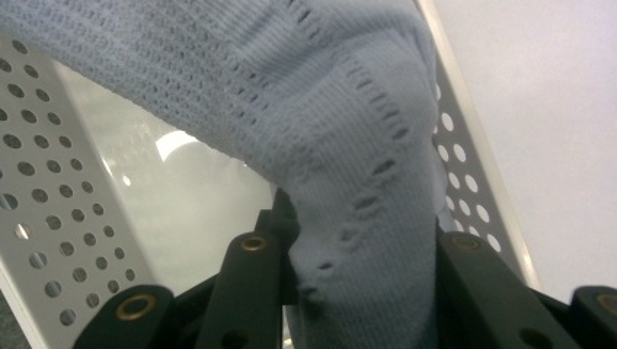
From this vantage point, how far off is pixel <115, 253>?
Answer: about 0.191 meters
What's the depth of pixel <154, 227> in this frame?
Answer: about 0.215 meters
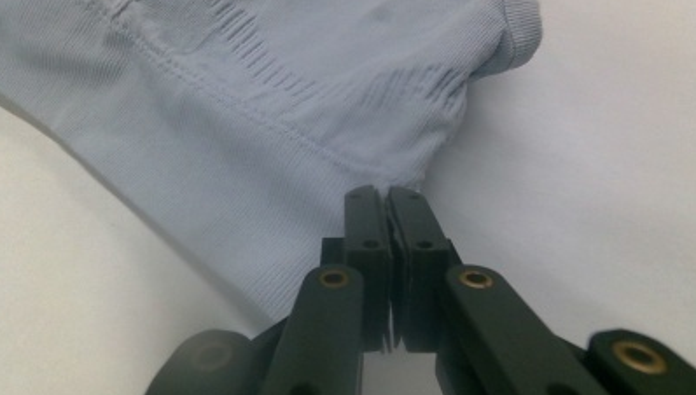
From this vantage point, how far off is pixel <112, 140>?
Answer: about 0.161 meters
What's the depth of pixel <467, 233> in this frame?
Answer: about 0.148 meters
